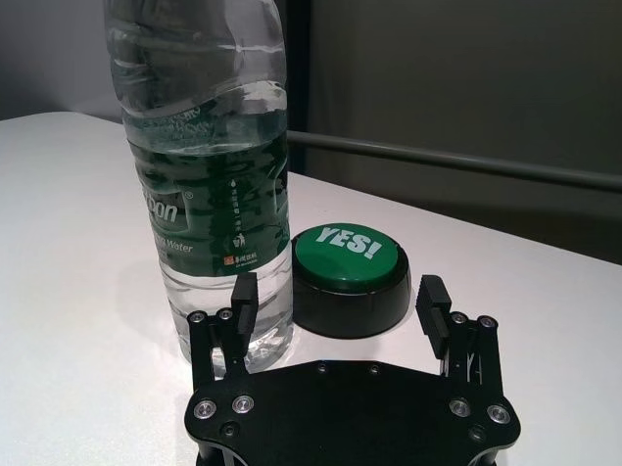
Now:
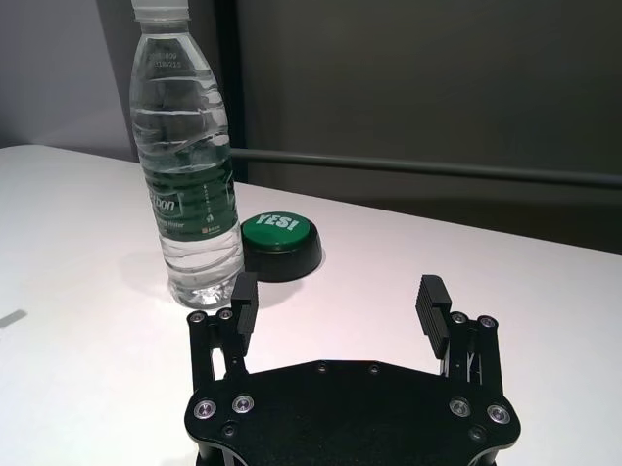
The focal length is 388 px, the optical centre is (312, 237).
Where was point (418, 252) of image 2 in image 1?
[565, 310]
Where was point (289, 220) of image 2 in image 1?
[367, 241]
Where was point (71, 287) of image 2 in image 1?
[49, 305]
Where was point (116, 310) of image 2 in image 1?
[94, 357]
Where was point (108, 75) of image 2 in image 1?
hidden
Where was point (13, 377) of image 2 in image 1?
out of view
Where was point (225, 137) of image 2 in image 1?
[278, 95]
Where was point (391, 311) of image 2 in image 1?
[539, 431]
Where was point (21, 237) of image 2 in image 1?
[17, 222]
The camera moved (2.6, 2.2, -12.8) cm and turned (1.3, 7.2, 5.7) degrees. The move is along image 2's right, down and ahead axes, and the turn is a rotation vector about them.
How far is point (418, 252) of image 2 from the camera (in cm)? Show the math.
In image 1: (565, 310)
Lens distortion: small
Without the rotation = (565, 310) rotated by (-1.3, -7.2, -5.7) degrees = (507, 292)
Disparity in x = 507 - 418 = 89 px
Pixels from centre = 507 - 312 = 195 px
Depth = (focal length * move right - pixels from centre * move ahead) / disparity = (388 * 2.6 - 195 * (-12.8)) / 89 = (1008.8 - (-2496)) / 89 = 3504.8 / 89 = 39.4 cm
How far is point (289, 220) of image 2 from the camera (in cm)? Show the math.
In image 1: (367, 241)
Lens distortion: small
Without the rotation = (367, 241) rotated by (-1.3, -7.2, -5.7) degrees = (319, 247)
Disparity in x = 319 - 289 = 30 px
Pixels from centre = 319 - 312 = 7 px
Depth = (focal length * move right - pixels from centre * move ahead) / disparity = (388 * 2.6 - 7 * (-12.8)) / 30 = (1008.8 - (-89.6)) / 30 = 1098.4 / 30 = 36.6 cm
